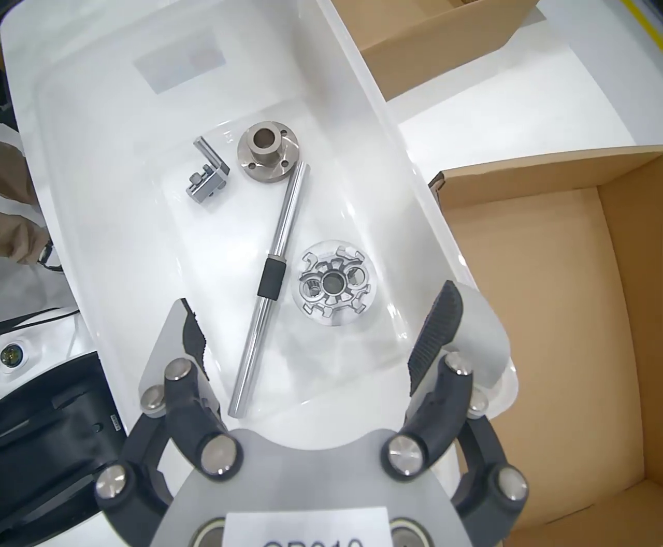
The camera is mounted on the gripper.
Query: The point at x=136, y=207 or the point at x=477, y=447: which one is farther away from the camera?
Result: the point at x=136, y=207
Query: Compared with the point at x=486, y=448, is the point at x=261, y=411 closer to the camera? True or false?
Result: false
Query: From the viewpoint of this shot, is the flanged hub near x=267, y=150 under 40 centimetres away? True or false?
Result: true
